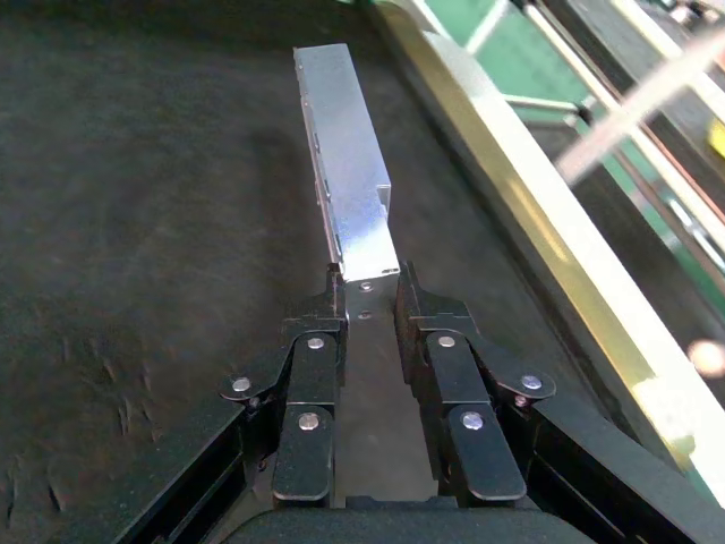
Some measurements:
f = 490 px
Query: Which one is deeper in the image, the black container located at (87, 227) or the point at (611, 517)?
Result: black container located at (87, 227)
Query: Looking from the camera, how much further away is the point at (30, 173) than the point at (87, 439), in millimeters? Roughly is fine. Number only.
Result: 39
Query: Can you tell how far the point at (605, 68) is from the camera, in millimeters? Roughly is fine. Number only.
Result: 1057
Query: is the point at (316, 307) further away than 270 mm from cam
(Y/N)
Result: N
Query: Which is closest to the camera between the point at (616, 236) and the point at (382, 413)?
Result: point at (382, 413)
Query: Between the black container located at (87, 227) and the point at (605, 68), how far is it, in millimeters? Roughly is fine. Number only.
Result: 1144
